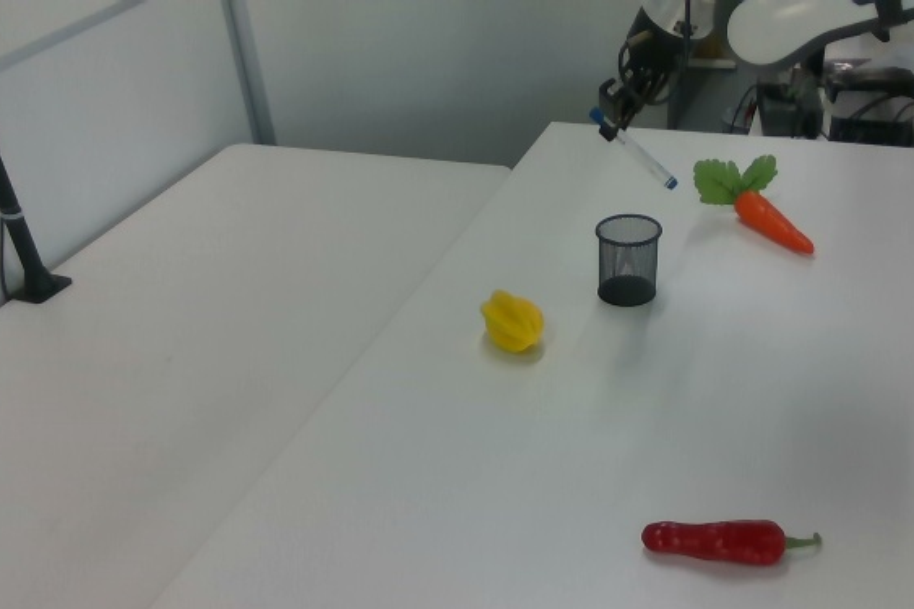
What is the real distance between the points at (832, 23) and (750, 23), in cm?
7.2
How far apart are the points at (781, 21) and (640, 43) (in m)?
0.216
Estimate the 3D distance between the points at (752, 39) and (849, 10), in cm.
8.8
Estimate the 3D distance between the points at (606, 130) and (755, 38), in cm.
30.7
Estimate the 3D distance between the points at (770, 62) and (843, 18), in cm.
7.5
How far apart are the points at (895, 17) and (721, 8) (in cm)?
15.9
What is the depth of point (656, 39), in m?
1.085
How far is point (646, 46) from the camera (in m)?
1.097
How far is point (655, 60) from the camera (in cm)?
110.4
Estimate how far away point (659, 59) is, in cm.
110.1
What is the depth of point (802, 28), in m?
0.917
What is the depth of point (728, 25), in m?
0.946
